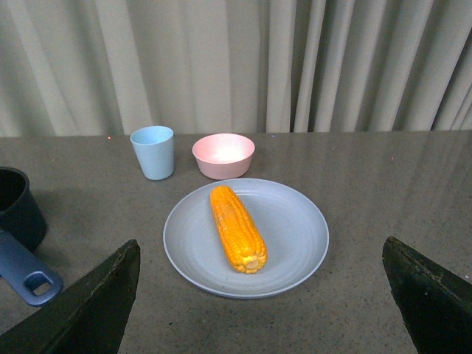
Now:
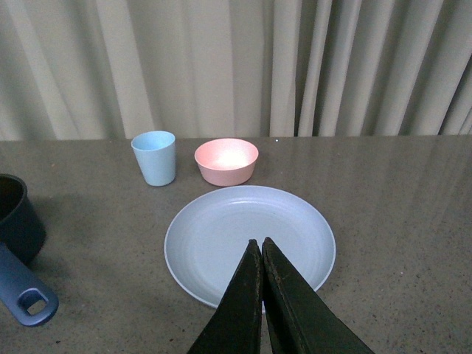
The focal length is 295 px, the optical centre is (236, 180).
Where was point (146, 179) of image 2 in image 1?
[145, 173]
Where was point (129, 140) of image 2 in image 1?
[128, 136]
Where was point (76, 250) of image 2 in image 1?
[77, 241]
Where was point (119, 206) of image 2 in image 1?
[118, 199]
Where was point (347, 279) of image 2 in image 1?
[340, 267]
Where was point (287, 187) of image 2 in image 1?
[283, 181]
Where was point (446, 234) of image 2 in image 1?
[436, 224]
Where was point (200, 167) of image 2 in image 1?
[198, 161]
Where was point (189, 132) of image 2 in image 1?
[187, 127]
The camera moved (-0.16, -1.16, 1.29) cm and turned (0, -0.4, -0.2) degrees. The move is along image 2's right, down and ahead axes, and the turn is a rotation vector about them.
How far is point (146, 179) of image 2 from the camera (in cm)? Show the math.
Match in image 1: (145, 173)
Lens distortion: small
With the camera's turn undone = (145, 173) rotated by (0, 0.4, 0.2) degrees = (147, 173)
Parallax in y = 173 - 179 = -6 px, too small to triangulate
Estimated depth ≈ 54.0 cm
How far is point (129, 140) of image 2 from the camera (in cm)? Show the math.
Match in image 1: (128, 136)
Lens distortion: small
With the camera's turn undone = (128, 136) rotated by (0, 0.4, 0.2) degrees = (130, 136)
Parallax in y = 136 - 140 = -4 px, too small to triangulate
Estimated depth ≈ 70.8 cm
